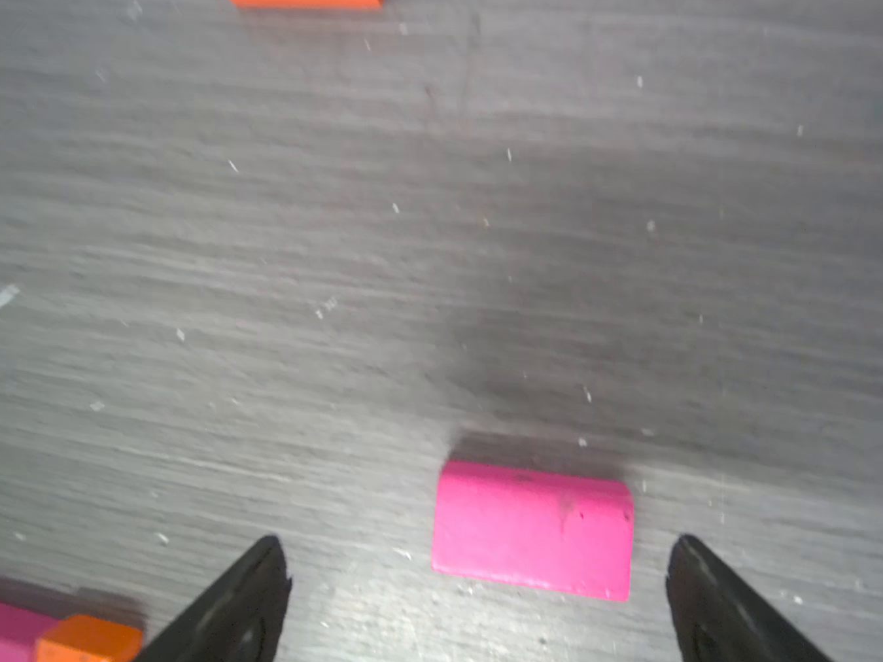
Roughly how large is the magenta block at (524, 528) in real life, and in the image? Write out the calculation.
True span ≈ 5.9 cm
Endpoints: (434, 517), (632, 543)
Span in the image = sqrt((632 - 434)^2 + (543 - 517)^2) = 200 px
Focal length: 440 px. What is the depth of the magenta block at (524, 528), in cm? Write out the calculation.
Depth = focal length * true span / span in the image = 440 * 5.9 / 200 = 13.0 cm
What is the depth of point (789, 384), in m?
0.14
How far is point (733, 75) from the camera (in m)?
0.15
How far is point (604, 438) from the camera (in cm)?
14.5
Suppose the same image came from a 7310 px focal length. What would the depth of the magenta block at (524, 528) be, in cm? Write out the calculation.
Depth = focal length * true span / span in the image = 7310 * 5.9 / 200 = 215.6 cm
